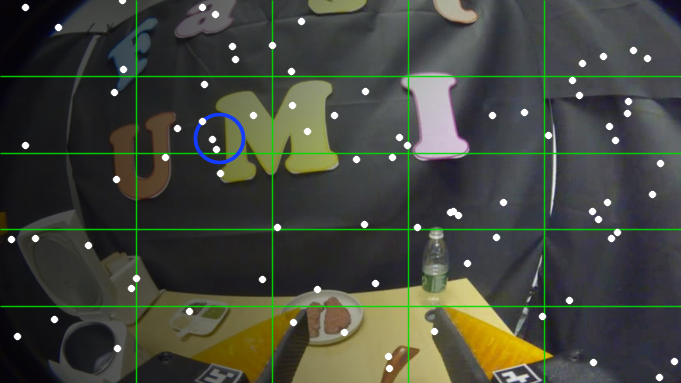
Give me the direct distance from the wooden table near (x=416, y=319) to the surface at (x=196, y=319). 0.571 m
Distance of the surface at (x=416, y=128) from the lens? 0.746 m
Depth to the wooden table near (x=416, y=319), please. 0.505 m
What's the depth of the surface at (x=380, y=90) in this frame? 0.751 m
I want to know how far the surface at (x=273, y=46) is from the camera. 0.722 m
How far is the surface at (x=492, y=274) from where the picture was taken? 0.765 m
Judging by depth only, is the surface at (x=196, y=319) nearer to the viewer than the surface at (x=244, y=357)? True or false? false
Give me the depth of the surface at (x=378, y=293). 0.640 m
